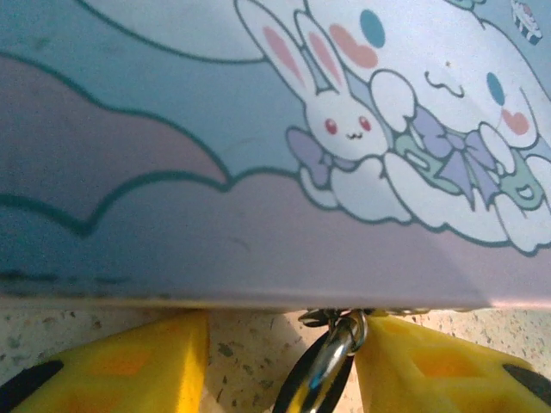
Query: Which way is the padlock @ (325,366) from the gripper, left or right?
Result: right
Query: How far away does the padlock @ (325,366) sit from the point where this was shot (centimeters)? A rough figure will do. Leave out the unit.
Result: 8
